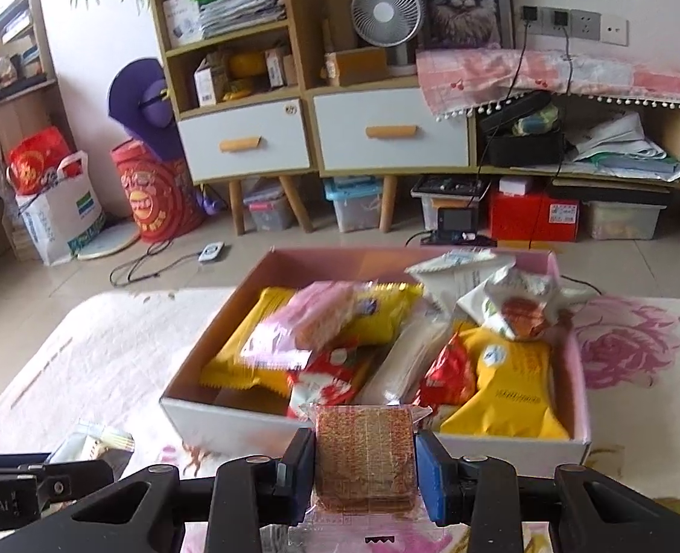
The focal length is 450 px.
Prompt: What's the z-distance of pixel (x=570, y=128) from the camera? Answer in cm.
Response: 98.0 cm

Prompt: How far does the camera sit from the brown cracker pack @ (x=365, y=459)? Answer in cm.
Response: 12.5 cm

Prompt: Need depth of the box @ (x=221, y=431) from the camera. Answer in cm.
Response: 25.6 cm

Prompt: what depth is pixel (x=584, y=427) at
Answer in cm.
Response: 19.4 cm

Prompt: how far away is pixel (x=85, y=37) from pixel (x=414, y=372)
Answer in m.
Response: 1.794 m

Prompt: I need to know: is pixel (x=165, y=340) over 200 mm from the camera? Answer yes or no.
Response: yes

